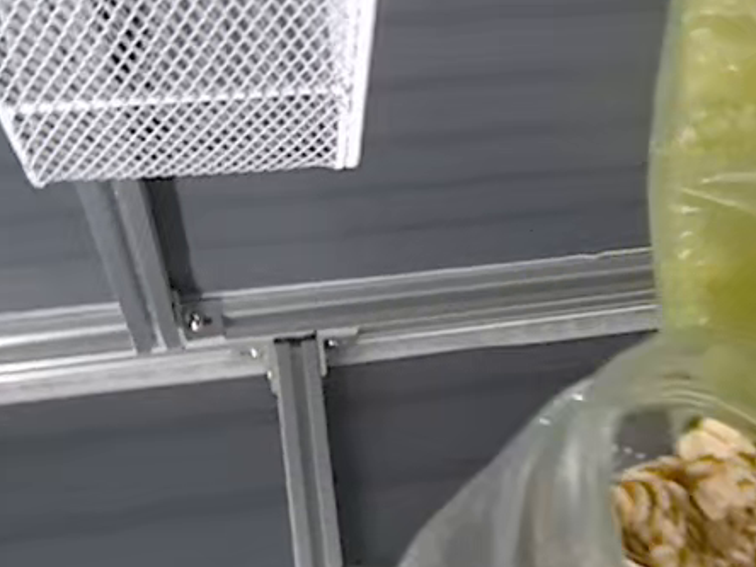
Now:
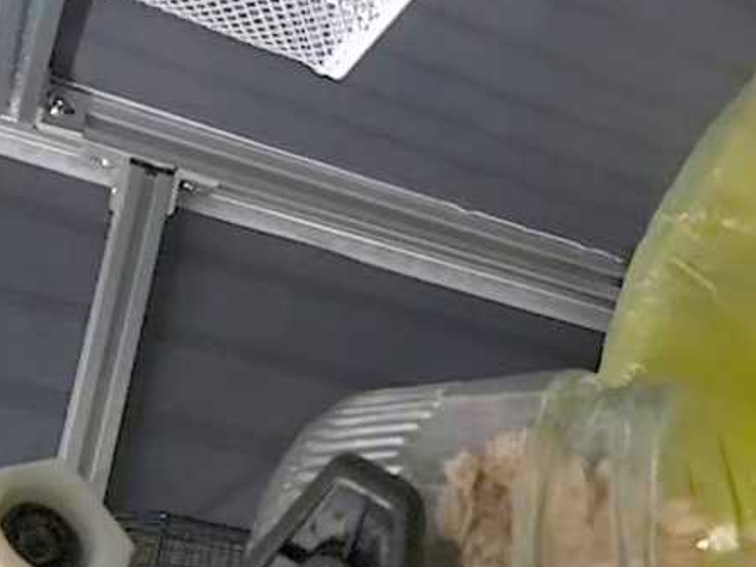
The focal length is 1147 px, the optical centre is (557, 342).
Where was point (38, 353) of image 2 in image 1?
[255, 547]
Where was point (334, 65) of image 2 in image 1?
[343, 151]
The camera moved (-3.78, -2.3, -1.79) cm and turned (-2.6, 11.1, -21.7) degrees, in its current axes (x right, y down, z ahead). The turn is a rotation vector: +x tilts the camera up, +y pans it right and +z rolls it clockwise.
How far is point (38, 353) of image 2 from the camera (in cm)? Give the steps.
Same point in image 1: (255, 547)
Lens distortion: small, but non-square pixels can throw off triangulation
Estimated depth ≈ 73.3 cm
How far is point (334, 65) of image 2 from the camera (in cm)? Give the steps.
Same point in image 1: (343, 151)
Lens distortion: small, but non-square pixels can throw off triangulation
Estimated depth ≈ 37.6 cm
